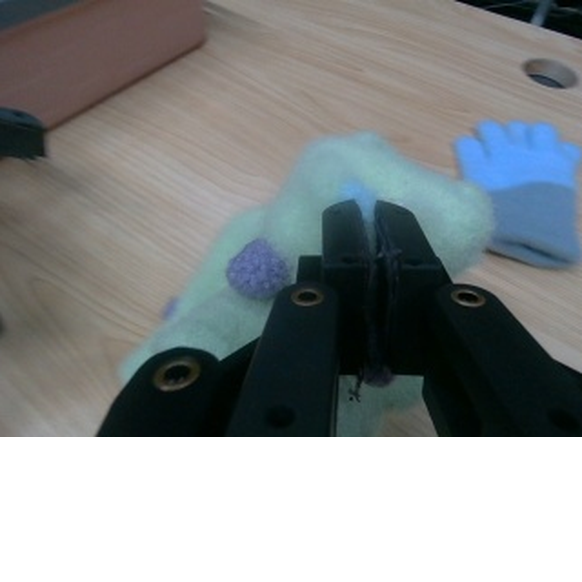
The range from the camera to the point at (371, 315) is 8 cm.
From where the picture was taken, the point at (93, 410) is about 18 cm away.
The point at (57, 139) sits 29 cm from the camera.
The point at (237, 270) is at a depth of 15 cm.
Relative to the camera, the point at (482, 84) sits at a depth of 33 cm.
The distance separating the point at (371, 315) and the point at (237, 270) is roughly 8 cm.
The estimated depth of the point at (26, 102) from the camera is 27 cm.
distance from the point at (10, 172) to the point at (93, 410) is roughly 18 cm
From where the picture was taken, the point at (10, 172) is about 27 cm away.
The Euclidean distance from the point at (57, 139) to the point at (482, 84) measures 34 cm.
